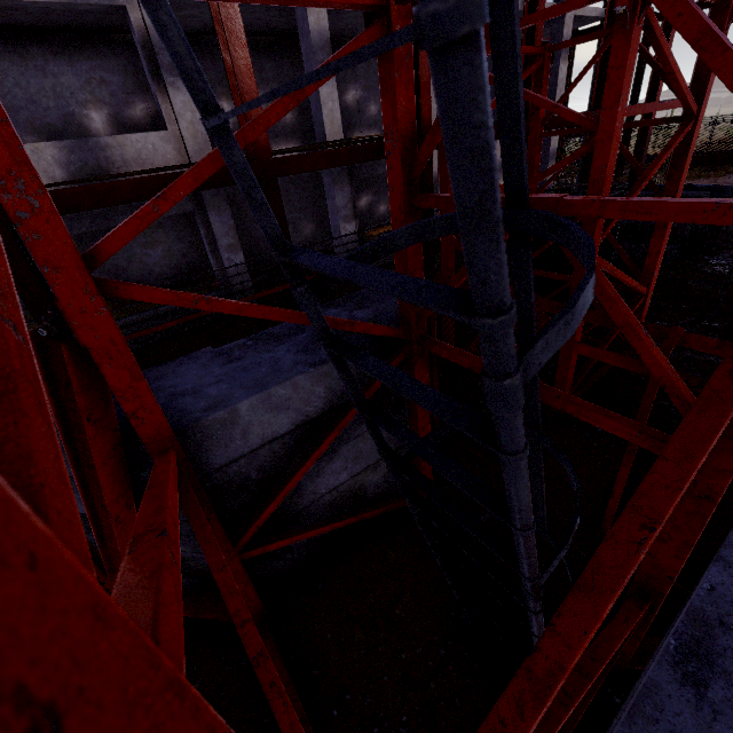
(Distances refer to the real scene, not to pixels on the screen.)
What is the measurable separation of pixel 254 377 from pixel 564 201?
8.64 ft

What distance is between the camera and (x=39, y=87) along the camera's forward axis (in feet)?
32.7

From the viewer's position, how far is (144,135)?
337 inches

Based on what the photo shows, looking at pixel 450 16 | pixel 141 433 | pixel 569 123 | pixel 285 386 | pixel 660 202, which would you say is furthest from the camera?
pixel 569 123

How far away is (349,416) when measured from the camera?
3.44 meters

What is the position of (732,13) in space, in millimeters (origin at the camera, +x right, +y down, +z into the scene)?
(4372, -4222, 4379)

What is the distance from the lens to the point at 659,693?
1.20m

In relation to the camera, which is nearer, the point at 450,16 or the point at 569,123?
the point at 450,16

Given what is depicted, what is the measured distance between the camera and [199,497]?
9.02 feet

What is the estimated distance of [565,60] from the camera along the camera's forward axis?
51.4 ft

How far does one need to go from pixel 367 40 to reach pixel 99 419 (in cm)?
302

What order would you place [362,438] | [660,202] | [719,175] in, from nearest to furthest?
[660,202], [362,438], [719,175]

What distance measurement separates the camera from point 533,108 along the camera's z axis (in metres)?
6.47

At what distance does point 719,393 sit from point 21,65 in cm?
1550

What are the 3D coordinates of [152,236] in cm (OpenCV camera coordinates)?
(-739, -450, 1269)

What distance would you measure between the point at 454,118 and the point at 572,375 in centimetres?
594

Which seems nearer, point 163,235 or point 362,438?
point 362,438

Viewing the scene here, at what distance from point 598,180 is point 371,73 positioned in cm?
1510

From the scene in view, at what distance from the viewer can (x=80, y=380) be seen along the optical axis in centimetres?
220

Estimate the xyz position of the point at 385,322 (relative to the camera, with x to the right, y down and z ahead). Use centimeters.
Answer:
(20, -47, 393)

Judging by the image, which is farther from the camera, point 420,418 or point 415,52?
point 415,52

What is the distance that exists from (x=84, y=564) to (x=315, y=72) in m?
0.59

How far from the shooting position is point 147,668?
259 mm
